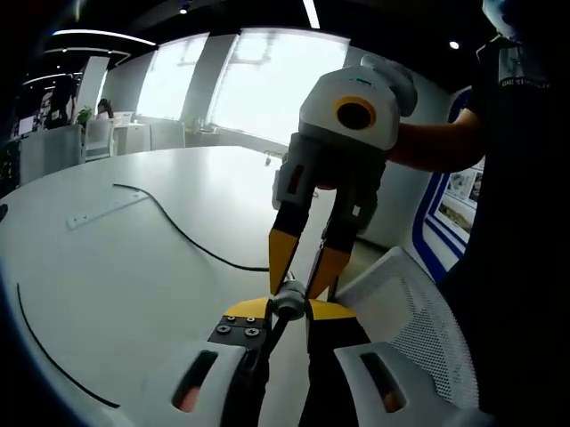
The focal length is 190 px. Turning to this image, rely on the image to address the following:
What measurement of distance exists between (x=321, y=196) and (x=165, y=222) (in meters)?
0.836

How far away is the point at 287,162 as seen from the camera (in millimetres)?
150

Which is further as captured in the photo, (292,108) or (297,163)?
(292,108)

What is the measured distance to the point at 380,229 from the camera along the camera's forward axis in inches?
90.54

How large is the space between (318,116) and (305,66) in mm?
2668

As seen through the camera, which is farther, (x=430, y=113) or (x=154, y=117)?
(x=154, y=117)

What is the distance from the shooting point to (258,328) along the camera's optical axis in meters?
0.075

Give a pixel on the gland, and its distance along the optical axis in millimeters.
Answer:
(289,303), 110 millimeters

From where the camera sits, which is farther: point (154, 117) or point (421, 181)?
point (154, 117)

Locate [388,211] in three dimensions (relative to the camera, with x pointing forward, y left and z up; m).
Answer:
(2.178, -1.277, 0.055)

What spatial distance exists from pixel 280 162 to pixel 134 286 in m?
1.660

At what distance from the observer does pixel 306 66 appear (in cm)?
194.0

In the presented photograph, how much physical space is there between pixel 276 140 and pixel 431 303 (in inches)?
97.72

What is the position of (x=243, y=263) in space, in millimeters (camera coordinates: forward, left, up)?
(377, 94, -101)

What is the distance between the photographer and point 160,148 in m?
1.379

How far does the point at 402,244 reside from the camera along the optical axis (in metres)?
2.105

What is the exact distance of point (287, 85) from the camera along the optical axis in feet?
6.923

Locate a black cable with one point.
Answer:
(268, 345)

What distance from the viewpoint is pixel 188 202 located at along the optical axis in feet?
1.738
